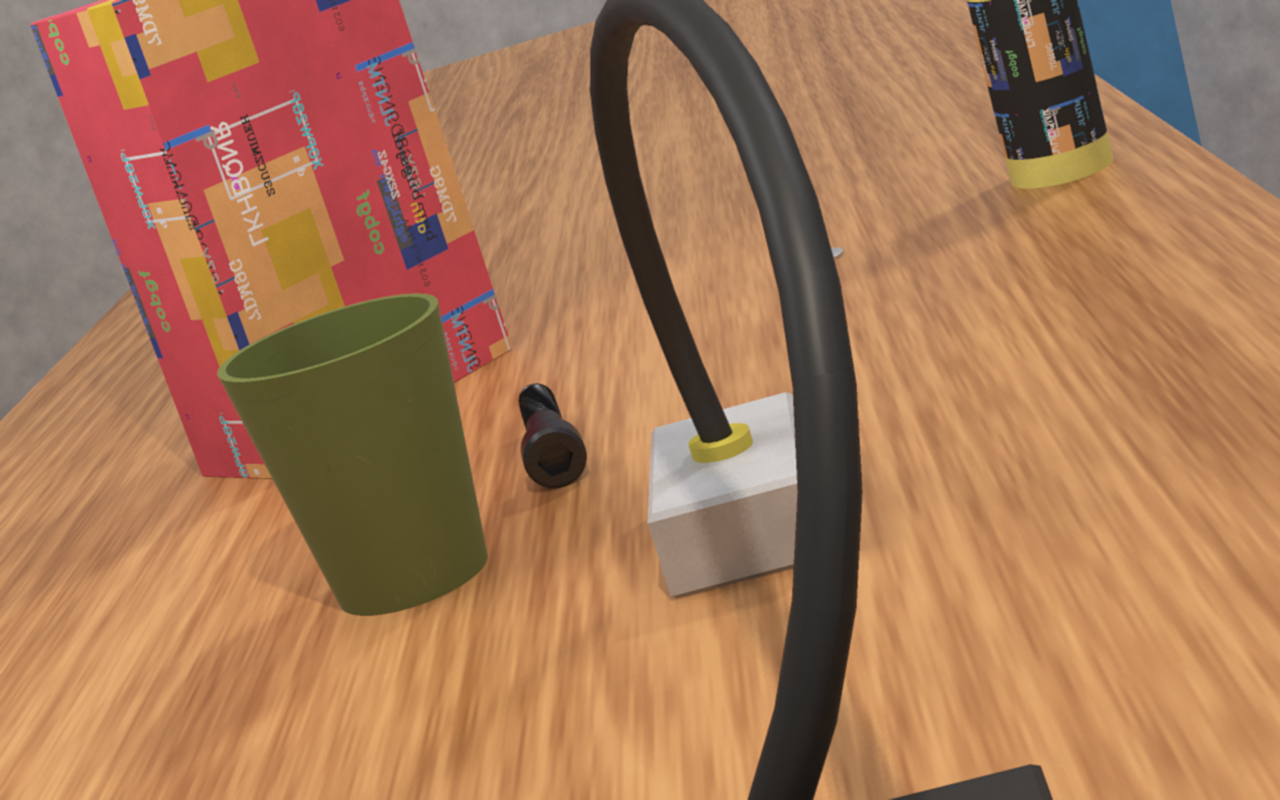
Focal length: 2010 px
- 3D dist the bolt seen at x=549, y=440 to the cup seen at x=367, y=449 (millimeters): 108
- the cup seen at x=367, y=449 camera range (millimeters): 678
- closer one (the spot at pixel x=397, y=514, the box seen at x=265, y=181): spot at pixel x=397, y=514
- depth at the bolt seen at x=549, y=440 (millimeters): 770
- camera range to the spot at pixel x=1212, y=2 (millimeters): 3629
